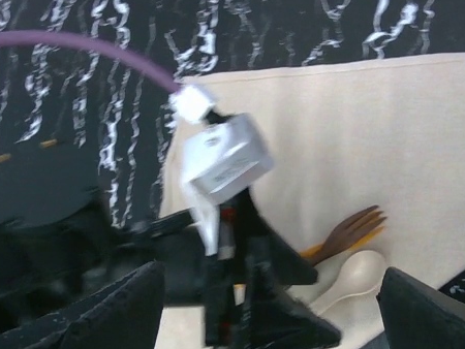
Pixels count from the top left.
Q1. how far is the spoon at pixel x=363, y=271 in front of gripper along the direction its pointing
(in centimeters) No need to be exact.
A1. Still 11 centimeters.

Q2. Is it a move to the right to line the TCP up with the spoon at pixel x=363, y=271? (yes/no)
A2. yes

